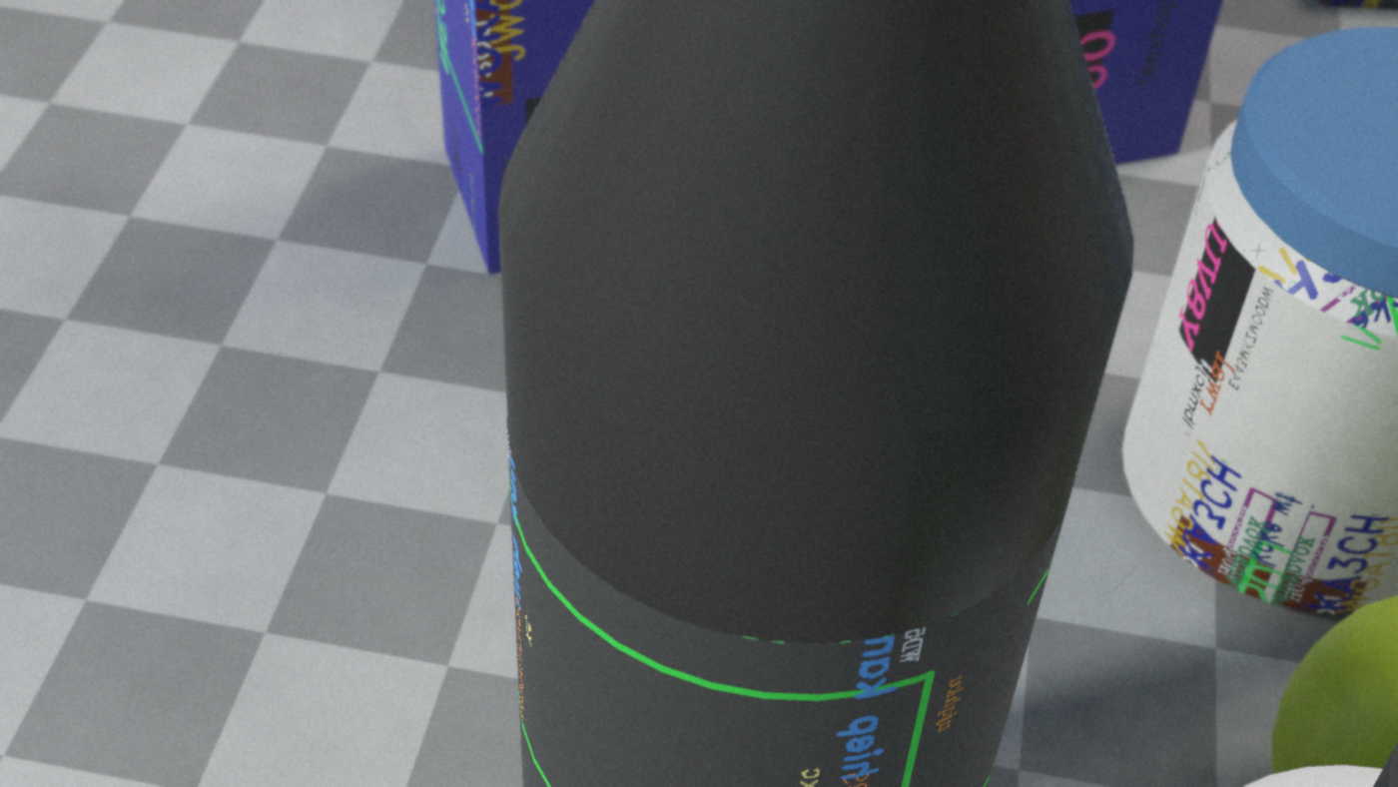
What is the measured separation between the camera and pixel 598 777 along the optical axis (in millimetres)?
260

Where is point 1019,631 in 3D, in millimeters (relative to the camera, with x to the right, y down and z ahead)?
(42, 32, 246)

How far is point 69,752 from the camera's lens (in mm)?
381

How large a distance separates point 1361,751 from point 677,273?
0.200 metres

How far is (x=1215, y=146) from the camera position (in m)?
0.393

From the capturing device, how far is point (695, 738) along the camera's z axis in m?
0.240

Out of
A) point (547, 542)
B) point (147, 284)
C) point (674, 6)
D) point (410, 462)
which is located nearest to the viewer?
point (674, 6)

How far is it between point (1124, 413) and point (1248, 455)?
72 millimetres

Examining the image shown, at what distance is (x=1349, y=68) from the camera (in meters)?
0.381

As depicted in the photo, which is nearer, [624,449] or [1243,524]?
[624,449]

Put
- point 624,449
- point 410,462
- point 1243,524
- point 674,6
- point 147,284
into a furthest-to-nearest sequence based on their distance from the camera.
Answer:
point 147,284 > point 410,462 > point 1243,524 > point 624,449 > point 674,6

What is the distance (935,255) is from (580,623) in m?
0.076

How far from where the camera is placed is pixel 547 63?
44.4 cm

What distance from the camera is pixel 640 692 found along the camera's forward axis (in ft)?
0.783

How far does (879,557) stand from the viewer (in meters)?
0.212

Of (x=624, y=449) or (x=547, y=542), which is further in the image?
(x=547, y=542)

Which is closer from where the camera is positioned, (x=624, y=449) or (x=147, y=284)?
(x=624, y=449)

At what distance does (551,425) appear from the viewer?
21.8 cm

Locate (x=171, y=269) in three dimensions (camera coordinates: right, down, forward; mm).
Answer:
(-137, -32, 483)

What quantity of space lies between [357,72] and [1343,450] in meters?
0.305

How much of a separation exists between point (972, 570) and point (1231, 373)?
0.182 meters

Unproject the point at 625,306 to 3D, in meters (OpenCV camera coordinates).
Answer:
(-0.008, -0.009, 0.199)

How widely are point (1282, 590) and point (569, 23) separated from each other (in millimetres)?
208
